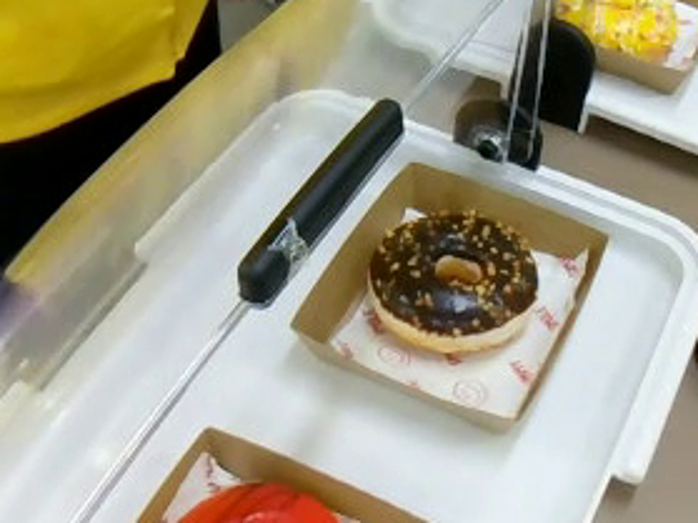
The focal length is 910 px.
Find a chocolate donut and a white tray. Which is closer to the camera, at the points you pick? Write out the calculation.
Chocolate donut: pixel (451, 271), depth ≈ 49.8 cm
White tray: pixel (514, 496), depth ≈ 44.6 cm
Comparison: 44.6 < 49.8
Answer: white tray
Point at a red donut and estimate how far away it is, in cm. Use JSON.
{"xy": [268, 521], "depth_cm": 38.6}
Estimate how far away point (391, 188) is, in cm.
53.1
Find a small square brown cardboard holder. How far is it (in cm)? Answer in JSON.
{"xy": [246, 459], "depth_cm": 41.6}
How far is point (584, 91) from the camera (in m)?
0.601
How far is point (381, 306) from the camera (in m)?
0.479
